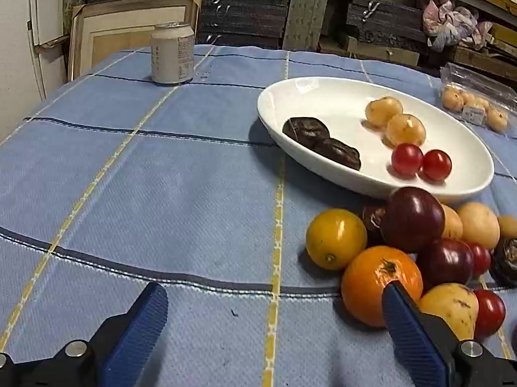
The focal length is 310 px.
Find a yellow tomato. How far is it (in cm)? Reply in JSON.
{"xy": [337, 232], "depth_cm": 17.4}
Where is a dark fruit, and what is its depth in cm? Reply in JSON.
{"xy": [413, 221], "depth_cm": 16.1}
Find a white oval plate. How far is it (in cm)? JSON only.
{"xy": [334, 100], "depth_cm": 37.8}
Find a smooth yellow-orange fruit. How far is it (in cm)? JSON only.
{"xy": [381, 264], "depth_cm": 15.2}
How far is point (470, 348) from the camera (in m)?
0.067
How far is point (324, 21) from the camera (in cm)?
131.8
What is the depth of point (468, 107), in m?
0.442
